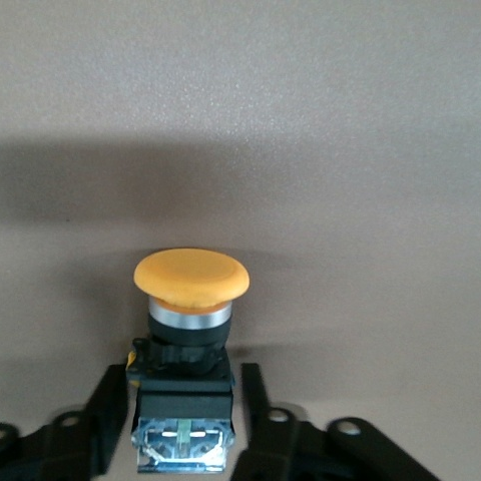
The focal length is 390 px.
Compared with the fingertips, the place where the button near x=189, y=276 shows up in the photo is higher.
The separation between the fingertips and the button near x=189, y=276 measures 5.9 cm.
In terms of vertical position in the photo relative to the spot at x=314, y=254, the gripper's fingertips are further down.
